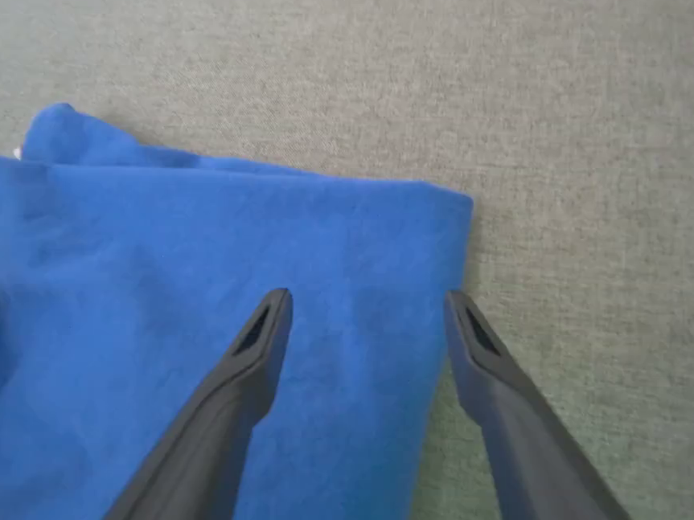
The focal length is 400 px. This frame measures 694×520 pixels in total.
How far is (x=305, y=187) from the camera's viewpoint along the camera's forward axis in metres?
0.15

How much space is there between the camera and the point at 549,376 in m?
0.12

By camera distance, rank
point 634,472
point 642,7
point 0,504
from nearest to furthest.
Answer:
point 634,472 → point 0,504 → point 642,7

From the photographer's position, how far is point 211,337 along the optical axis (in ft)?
0.48

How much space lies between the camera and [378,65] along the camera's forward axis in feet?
0.60

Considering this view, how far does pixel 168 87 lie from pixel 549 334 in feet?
0.71

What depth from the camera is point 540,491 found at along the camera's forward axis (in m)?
0.06

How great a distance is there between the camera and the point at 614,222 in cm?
12.7

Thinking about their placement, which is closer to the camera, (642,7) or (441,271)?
(441,271)

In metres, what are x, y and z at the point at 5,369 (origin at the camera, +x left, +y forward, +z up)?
(0.138, 0.161, -0.044)

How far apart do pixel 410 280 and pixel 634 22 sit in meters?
0.14

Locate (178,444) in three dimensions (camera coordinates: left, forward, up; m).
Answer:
(0.028, 0.065, -0.031)

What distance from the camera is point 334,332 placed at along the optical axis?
136 mm

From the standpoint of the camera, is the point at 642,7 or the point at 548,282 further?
the point at 642,7

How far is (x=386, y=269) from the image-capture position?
13.8cm

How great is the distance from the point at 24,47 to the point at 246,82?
0.669ft

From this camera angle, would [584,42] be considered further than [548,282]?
Yes

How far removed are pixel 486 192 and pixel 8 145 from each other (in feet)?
0.87

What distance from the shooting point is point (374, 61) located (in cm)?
18.3

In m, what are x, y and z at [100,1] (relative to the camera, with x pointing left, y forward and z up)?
(0.171, 0.287, 0.179)

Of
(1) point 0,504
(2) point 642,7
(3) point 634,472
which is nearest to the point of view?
(3) point 634,472

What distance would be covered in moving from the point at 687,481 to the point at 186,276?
6.96 inches

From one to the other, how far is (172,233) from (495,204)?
0.13 meters
